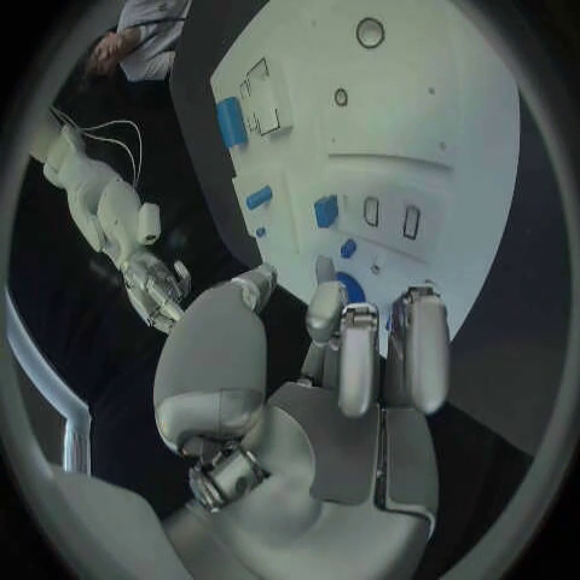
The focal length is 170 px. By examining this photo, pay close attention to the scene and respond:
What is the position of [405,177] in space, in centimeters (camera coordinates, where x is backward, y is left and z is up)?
(-9.7, -8.7, 6.9)

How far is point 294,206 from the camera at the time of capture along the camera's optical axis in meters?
0.209

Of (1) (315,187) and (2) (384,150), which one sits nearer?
(2) (384,150)

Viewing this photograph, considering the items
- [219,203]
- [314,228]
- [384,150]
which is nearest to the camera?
[384,150]

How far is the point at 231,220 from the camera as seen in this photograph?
0.389 metres

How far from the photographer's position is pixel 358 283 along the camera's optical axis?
196 mm

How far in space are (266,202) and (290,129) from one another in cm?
9.7

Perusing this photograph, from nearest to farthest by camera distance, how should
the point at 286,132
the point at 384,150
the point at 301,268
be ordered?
the point at 384,150, the point at 286,132, the point at 301,268

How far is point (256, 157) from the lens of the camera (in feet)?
0.687

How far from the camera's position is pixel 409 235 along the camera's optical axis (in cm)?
11.5

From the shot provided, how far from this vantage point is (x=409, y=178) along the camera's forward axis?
0.095m

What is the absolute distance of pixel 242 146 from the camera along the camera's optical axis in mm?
218

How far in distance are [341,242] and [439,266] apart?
0.109 meters

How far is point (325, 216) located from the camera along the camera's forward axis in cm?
14.7

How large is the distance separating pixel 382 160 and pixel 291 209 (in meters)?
0.131

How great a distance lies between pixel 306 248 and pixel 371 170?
0.446ft

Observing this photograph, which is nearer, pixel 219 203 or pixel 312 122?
pixel 312 122

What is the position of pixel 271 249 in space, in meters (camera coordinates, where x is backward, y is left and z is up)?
(-0.315, 0.040, 0.063)

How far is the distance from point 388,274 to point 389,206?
0.064 meters

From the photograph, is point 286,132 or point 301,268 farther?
point 301,268

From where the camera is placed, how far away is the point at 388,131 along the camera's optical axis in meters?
0.085

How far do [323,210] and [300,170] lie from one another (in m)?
0.061

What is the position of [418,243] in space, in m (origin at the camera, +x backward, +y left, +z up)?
(-0.112, -0.107, 0.031)
